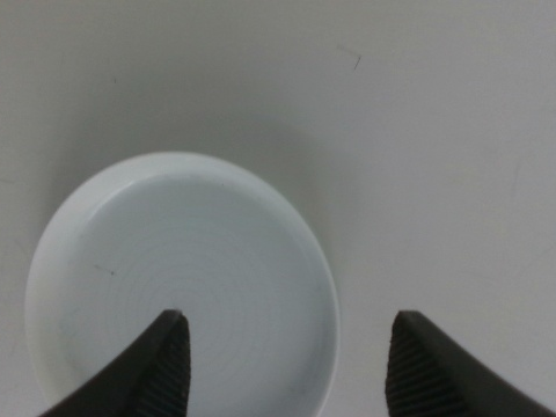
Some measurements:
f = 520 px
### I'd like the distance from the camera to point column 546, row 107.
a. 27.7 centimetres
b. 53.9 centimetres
a

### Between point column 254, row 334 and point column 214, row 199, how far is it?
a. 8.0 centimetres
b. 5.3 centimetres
a

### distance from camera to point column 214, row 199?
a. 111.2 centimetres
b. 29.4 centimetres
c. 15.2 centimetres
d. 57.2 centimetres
b

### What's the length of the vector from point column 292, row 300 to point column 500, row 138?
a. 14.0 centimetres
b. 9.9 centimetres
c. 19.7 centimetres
a

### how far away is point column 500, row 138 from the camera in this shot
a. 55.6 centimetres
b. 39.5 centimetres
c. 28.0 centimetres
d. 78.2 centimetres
c

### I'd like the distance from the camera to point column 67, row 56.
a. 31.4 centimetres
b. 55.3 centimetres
a

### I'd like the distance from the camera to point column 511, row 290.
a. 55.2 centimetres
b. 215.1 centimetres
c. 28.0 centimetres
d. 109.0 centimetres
c

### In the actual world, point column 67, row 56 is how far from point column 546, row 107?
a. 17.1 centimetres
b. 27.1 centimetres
b

